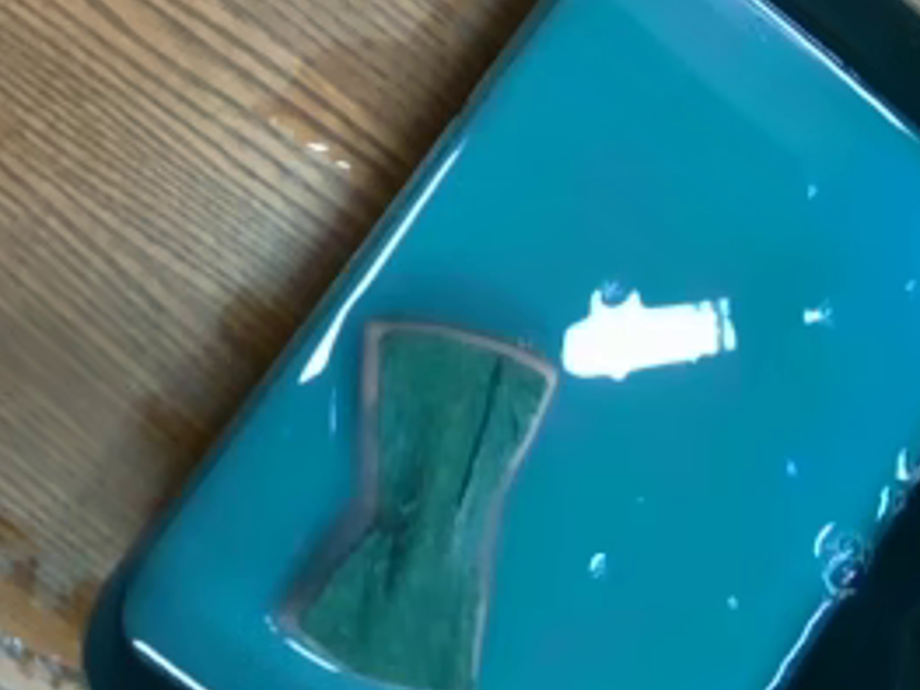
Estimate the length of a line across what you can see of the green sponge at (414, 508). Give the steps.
Actual size ≈ 9.3 cm
Endpoints: (369, 676), (463, 331)
Size in pixels = sqrt((463 - 369)^2 + (676 - 331)^2) = 358 px
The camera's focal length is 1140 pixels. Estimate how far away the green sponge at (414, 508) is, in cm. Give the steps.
Depth = focal length * actual size / size in pixels = 1140 * 9.3 / 358 = 29.6 cm
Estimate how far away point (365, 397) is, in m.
0.300
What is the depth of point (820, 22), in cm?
33.1
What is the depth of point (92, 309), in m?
0.310
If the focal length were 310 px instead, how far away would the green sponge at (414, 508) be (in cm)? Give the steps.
Depth = focal length * actual size / size in pixels = 310 * 9.3 / 358 = 8.1 cm
